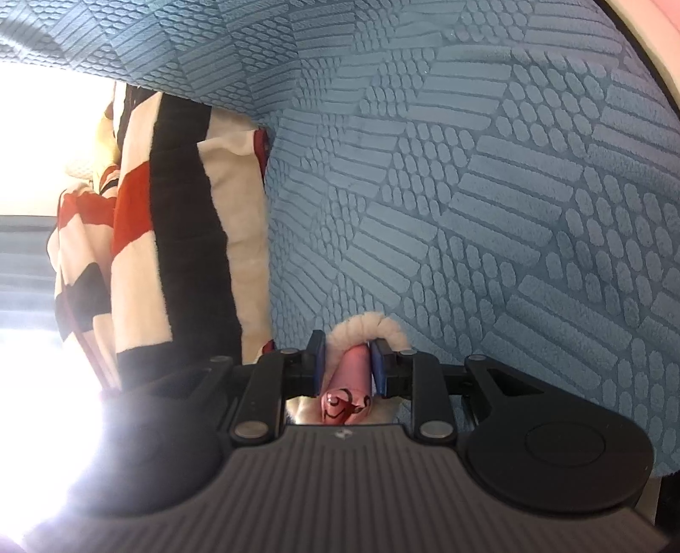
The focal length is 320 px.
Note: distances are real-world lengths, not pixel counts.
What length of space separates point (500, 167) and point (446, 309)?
0.083 meters

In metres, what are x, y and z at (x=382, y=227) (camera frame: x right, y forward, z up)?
(0.026, 0.210, 0.024)

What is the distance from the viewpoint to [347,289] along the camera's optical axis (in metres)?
0.234

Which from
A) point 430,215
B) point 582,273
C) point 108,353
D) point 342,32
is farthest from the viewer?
point 108,353

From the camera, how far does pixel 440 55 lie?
0.171 m

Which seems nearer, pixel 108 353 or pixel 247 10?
pixel 247 10

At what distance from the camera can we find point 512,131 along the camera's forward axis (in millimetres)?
137

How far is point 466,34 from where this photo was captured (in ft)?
0.500

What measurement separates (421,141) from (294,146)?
0.157m

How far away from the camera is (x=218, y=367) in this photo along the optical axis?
3.20 inches

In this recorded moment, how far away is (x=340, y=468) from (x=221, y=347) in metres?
0.278

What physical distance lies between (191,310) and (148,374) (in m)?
0.086

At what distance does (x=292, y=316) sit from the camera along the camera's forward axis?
0.955ft

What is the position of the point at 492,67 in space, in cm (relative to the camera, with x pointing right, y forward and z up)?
(8.6, 14.2, 11.3)

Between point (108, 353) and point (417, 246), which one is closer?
point (417, 246)

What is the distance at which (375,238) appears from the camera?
0.215 metres

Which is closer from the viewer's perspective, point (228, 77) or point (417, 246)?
point (417, 246)

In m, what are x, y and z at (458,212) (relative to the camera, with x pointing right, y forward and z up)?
(0.064, 0.165, 0.028)

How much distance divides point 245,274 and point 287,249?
6.1 centimetres

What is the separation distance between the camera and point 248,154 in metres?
0.330

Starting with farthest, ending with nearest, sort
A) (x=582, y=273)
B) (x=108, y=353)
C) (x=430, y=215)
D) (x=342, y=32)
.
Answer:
(x=108, y=353)
(x=342, y=32)
(x=430, y=215)
(x=582, y=273)

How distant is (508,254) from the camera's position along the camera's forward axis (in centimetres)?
14.1

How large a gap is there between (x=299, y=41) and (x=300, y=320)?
0.274 meters
